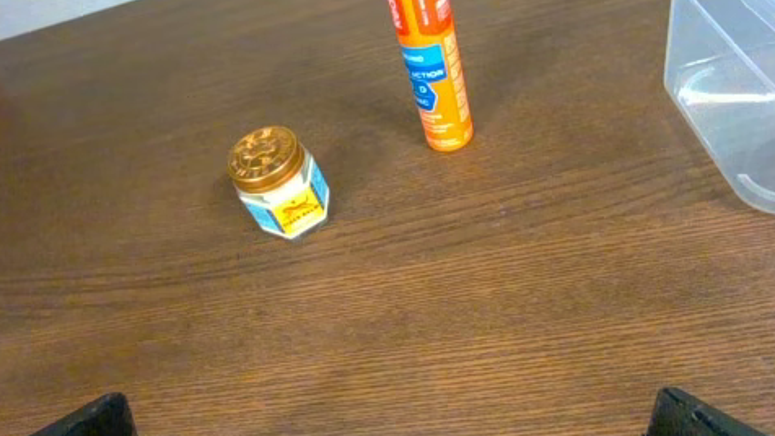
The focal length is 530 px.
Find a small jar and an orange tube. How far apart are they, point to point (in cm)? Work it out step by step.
Small jar: at (274, 170), depth ≈ 26.1 cm
Orange tube: at (448, 104), depth ≈ 28.2 cm
Difference across the image ≈ 9.5 cm
Depth difference = 28.2 - 26.1 = 2.1 cm
Total distance = √(difference across the image² + depth difference²) = √(9.5² + 2.1²) = 9.7 cm
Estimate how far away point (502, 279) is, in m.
0.245
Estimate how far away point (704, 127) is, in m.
0.245
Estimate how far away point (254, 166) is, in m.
0.264
